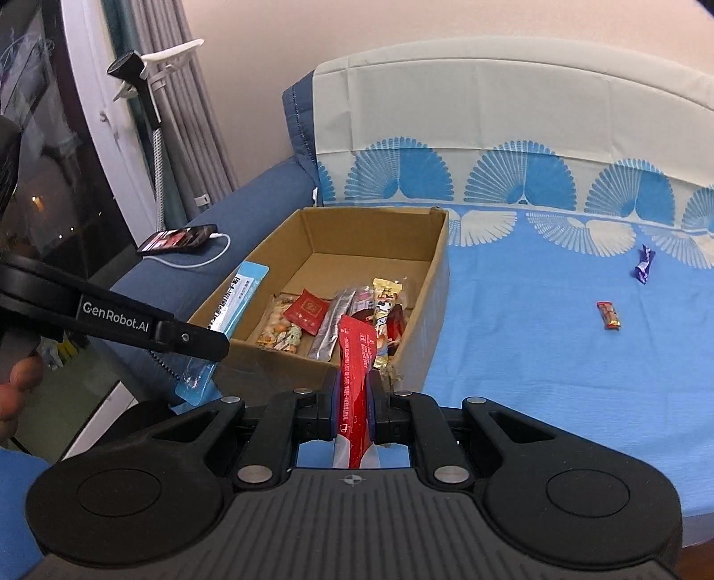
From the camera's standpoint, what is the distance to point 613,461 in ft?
0.160

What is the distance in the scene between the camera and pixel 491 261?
58.8 cm

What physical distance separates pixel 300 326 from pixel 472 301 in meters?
0.274

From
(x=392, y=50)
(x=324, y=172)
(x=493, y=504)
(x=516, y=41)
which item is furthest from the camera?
(x=324, y=172)

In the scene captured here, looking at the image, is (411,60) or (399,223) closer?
(399,223)

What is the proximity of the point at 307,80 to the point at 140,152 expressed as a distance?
0.621 meters

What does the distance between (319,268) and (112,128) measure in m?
1.008

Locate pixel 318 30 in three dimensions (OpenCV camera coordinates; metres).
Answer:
(-0.106, -0.780, 0.734)

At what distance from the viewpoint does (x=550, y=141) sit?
0.585m

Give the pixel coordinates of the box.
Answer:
(429, 312)

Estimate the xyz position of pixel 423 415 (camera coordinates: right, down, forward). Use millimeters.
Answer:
(18, 31, 84)

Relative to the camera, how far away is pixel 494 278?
550 millimetres

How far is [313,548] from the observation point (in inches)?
1.52

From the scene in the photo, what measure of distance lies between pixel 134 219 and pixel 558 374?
1.356 meters

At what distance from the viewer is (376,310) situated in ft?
1.402

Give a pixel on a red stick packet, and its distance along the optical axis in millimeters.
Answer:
(355, 379), 129 millimeters

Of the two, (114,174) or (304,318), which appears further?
(114,174)

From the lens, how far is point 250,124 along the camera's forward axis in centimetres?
101.8

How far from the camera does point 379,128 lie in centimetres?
71.5
